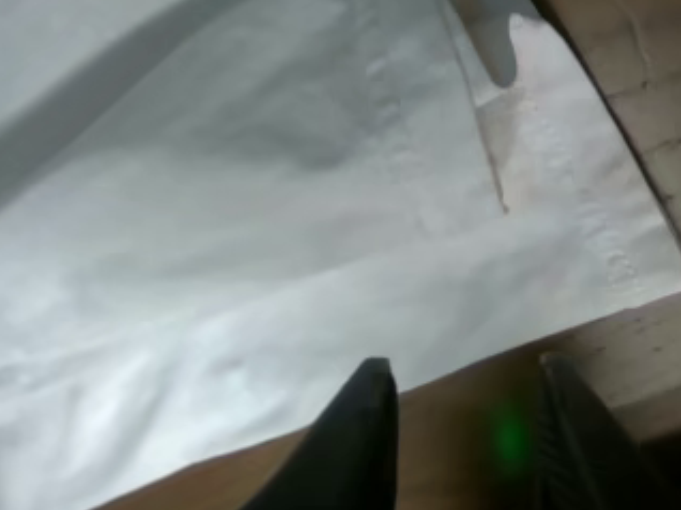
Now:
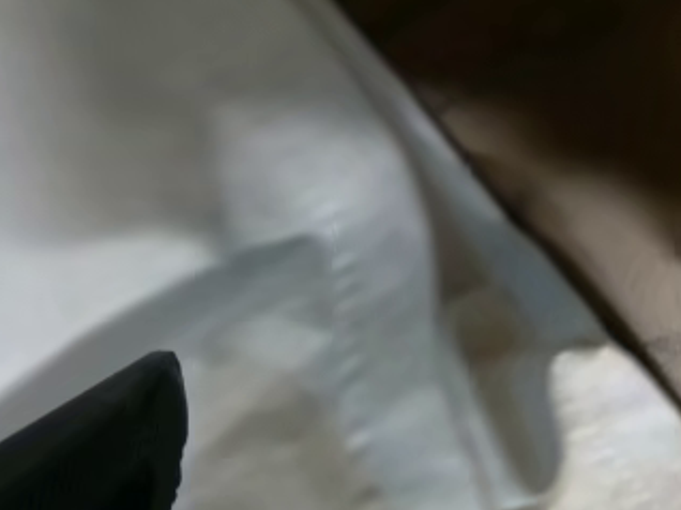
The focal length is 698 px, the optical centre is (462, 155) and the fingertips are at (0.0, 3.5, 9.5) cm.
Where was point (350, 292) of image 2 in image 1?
out of view
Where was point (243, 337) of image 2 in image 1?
[278, 11]
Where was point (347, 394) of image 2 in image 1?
[365, 37]
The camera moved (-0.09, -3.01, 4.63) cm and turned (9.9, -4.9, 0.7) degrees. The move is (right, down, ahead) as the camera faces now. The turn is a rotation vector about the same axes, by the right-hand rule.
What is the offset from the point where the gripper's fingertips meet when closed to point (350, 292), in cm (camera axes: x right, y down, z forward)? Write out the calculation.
In image 1: out of view, so can't triangulate
Depth by eye ≈ 11.8 cm
Right of the camera = (x − centre x) × depth / focal length = (350 − 462) × 11.8 / 698 = -1.9 cm
Down from the camera = (y − centre y) × depth / focal length = (292 − 155) × 11.8 / 698 = 2.3 cm
From the fingertips = (right, down, depth) − fingertips = (-1.9, 2.3, 11.8) − (0.0, 3.5, 9.5) = (-1.9, -1.2, 2.3) cm
If I closed now, would that point be between the fingertips? no
